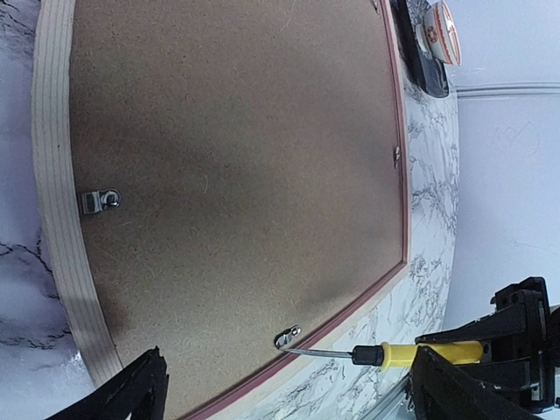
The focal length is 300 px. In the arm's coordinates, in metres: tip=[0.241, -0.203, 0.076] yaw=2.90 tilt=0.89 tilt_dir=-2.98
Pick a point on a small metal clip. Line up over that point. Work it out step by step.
Small metal clip: at (94, 201)
Spot straight below the gripper: (196, 318)
Gap right in the image ≈ -0.041 m
Gap up in the image ≈ 0.059 m
Image right, in the arm's axes = (cos(yaw), sin(yaw)) = (cos(2.90), sin(2.90)) = (-0.971, 0.239)
Image up, in the arm's axes = (-sin(yaw), cos(yaw)) = (-0.239, -0.971)
Move = gap right · image right + gap up · image up = -0.041 · (-0.971, 0.239) + 0.059 · (-0.239, -0.971) = (0.026, -0.067) m
Target = tip + move = (0.241, -0.203) + (0.026, -0.067) = (0.267, -0.270) m
Distance to move = √(0.026² + (-0.067)²) = 0.072 m
Lined up to begin with (within 0.02 m)? 0.072 ≥ 0.02, so no
